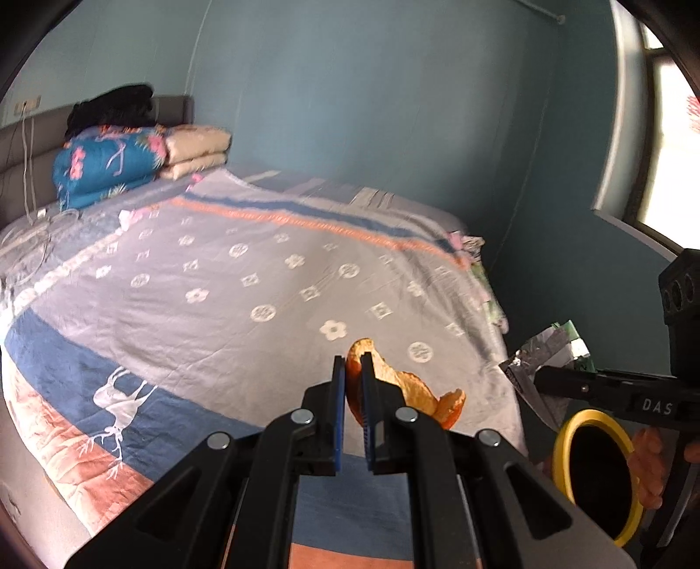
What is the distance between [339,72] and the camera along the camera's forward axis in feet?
4.193

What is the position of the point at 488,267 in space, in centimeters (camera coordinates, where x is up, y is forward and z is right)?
(20.7, 168.4, 95.8)

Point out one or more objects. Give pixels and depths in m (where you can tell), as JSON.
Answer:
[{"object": "grey patterned blanket", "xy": [263, 280], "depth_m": 0.552}, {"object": "wrapper", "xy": [547, 355], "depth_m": 0.147}, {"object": "window", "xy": [665, 166]}, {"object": "orange peel", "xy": [414, 390], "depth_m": 0.114}]

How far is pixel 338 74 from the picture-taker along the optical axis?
4.229 ft

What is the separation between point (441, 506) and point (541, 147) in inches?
71.34

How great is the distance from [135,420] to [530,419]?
1.100 m

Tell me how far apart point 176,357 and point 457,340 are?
1.660 ft

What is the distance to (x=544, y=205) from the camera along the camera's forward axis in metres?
1.068

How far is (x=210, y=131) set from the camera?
4.707 feet

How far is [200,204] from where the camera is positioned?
2.610ft

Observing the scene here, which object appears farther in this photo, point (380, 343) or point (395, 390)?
point (380, 343)

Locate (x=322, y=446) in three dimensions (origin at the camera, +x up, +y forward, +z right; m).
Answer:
(-0.043, 0.069, -0.008)

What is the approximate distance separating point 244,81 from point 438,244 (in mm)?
1888

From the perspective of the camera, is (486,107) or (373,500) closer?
(373,500)

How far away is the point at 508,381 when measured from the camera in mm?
417

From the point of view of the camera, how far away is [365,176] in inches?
63.70

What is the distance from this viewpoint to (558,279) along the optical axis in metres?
0.857
